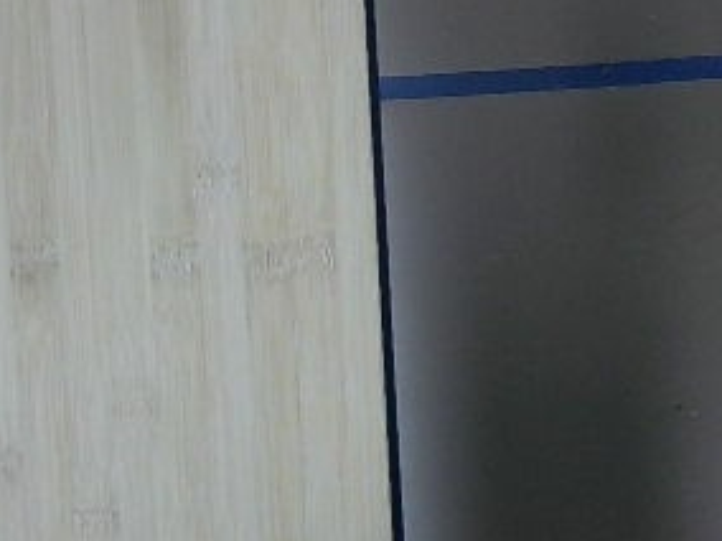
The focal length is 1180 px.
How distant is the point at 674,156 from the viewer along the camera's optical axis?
0.491 m

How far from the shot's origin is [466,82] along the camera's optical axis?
491 millimetres

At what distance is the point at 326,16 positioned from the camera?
1.586 ft

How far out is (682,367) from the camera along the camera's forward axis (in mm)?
505

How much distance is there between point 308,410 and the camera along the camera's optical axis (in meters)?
0.507

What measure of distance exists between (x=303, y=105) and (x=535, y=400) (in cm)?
16.0

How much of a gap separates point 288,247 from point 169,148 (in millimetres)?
64

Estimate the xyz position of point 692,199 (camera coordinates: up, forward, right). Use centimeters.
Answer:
(3.0, 49.3, 14.1)

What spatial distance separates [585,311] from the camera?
0.503m

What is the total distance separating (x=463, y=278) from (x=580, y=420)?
8.0 cm

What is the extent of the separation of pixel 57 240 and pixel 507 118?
0.637 feet

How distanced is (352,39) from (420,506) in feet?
0.666

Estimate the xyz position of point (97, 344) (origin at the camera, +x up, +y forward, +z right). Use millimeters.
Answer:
(-30, 506, -109)

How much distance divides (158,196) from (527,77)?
0.162m

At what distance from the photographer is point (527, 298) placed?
1.652 ft

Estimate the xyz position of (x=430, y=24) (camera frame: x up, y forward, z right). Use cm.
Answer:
(10.3, 48.8, 2.9)

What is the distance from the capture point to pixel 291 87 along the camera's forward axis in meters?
0.487

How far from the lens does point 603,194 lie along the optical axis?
49.5 cm
